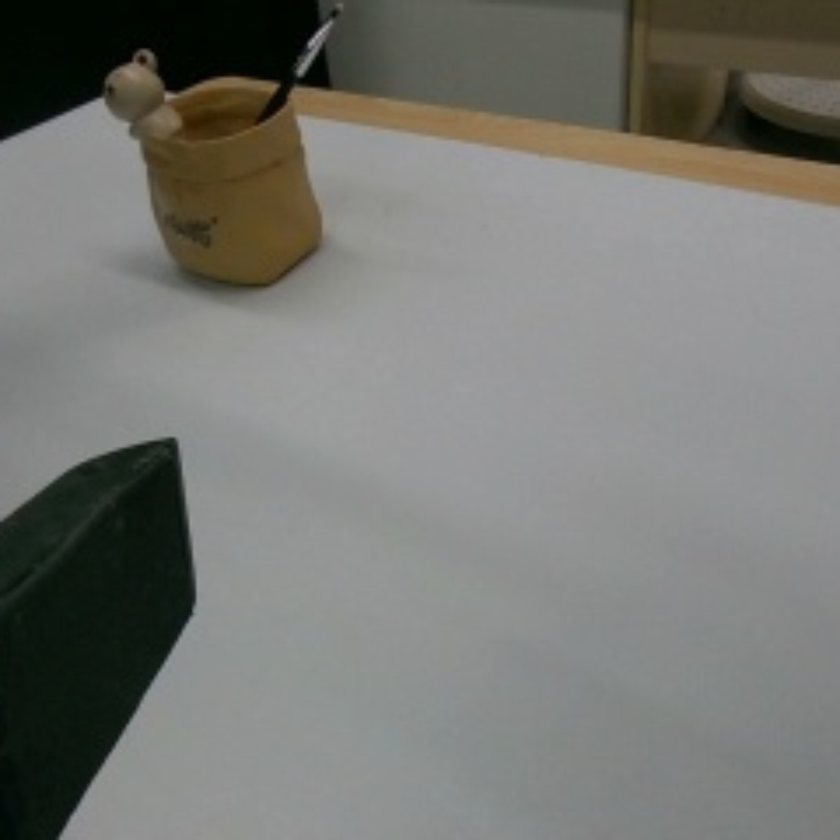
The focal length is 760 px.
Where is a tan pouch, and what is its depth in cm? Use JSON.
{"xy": [236, 204], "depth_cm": 35.5}
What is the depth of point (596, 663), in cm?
21.7
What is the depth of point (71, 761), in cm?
6.7
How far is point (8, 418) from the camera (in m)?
0.33
